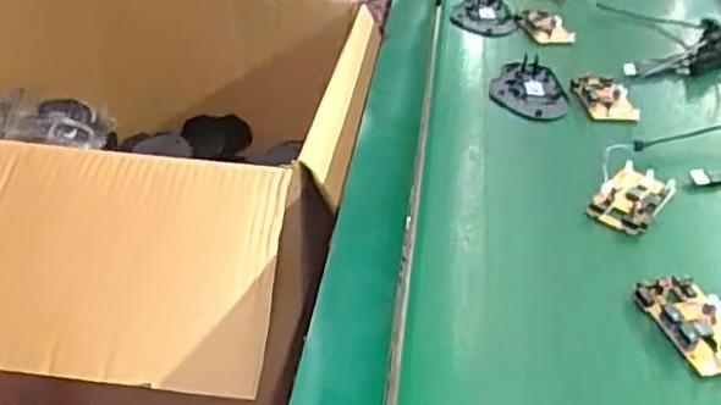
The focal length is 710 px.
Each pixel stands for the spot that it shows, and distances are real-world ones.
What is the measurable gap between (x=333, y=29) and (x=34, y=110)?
1.482ft

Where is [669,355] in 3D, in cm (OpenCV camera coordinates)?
(19.4, 9.7, 45.0)

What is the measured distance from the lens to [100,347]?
645 millimetres

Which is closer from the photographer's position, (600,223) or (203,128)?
(600,223)

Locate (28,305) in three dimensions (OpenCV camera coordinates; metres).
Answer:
(-0.294, 0.091, 0.633)

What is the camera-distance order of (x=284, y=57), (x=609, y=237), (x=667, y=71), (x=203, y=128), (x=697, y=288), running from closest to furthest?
1. (x=697, y=288)
2. (x=609, y=237)
3. (x=667, y=71)
4. (x=284, y=57)
5. (x=203, y=128)

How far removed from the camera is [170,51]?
113.5 centimetres

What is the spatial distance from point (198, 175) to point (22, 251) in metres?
0.182

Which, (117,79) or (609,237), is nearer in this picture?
(609,237)

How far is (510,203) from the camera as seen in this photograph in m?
0.576

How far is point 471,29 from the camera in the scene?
86.7 cm

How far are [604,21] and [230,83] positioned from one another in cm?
54.1

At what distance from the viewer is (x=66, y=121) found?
978 millimetres

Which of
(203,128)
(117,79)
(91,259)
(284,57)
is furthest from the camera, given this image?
(117,79)

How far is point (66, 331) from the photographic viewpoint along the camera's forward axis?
0.639 metres

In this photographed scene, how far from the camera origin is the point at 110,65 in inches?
50.13

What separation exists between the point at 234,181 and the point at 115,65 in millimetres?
806

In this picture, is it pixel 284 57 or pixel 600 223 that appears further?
pixel 284 57

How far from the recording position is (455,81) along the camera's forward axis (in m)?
0.715

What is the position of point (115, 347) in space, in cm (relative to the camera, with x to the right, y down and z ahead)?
(-22.1, 13.1, 64.4)

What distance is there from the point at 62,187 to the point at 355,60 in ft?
1.256

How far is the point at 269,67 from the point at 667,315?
2.144 ft

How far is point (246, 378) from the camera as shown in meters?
0.506
